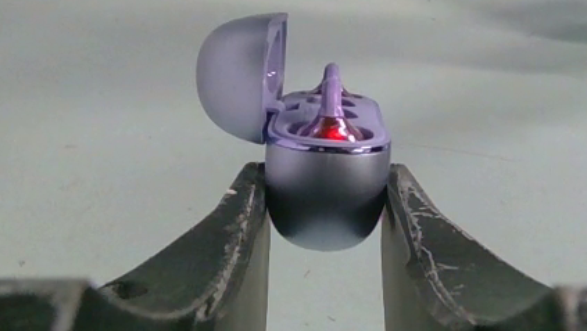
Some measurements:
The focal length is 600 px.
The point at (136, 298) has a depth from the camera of 7.4 cm.
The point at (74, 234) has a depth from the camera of 47.9 cm.
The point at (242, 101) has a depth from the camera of 12.4 cm.
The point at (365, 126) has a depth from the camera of 12.7 cm.
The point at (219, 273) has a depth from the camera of 8.4 cm.
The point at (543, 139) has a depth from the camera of 48.6 cm.
